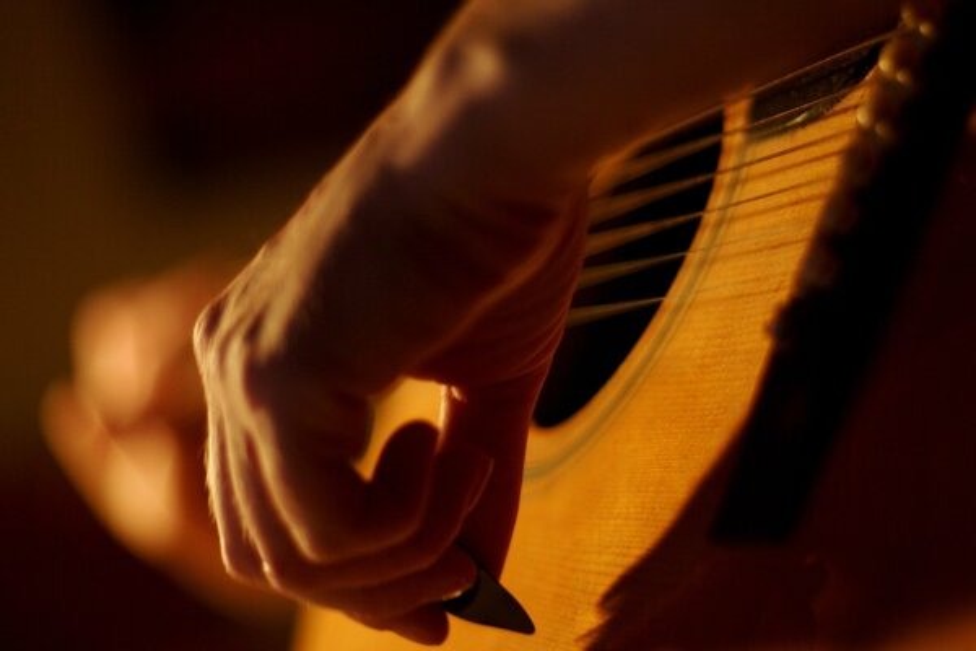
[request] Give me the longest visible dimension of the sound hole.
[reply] 9.3 cm
